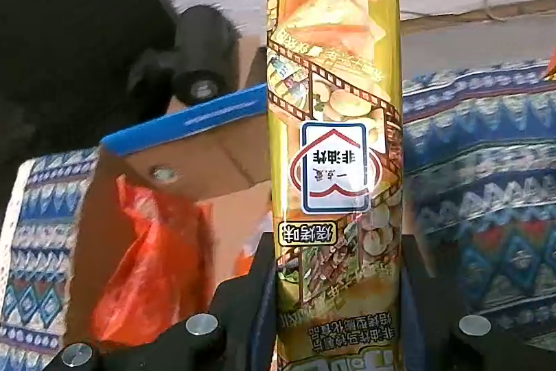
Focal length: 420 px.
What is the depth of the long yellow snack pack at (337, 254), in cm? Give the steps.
Physical size: about 3.1 cm
Opposite edges: (276, 257), (399, 252)
Size in pixels = sqrt((399 - 276)^2 + (257 - 252)^2) = 123 px
Distance from the camera = focal length * physical size / size in pixels = 420 * 3.1 / 123 = 10.6 cm
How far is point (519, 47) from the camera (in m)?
0.880
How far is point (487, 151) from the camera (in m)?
0.321
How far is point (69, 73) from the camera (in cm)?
55.9
